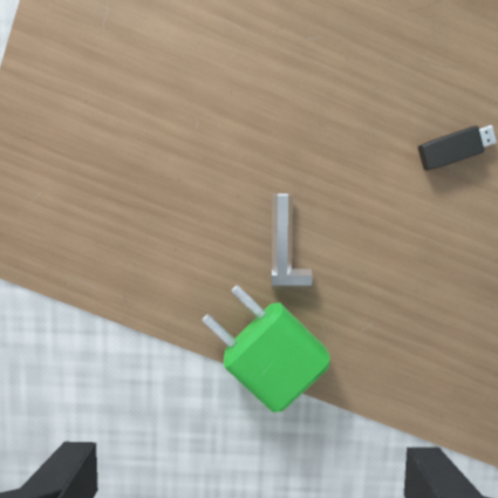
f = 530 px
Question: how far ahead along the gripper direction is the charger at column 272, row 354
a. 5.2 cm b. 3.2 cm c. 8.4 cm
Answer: c

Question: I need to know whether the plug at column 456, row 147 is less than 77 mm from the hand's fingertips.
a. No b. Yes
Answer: a

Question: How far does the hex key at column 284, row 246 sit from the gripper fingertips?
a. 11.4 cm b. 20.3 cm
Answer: a

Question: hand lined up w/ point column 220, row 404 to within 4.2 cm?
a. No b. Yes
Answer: b

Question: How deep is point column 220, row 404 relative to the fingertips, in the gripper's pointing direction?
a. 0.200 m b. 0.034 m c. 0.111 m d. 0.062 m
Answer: c

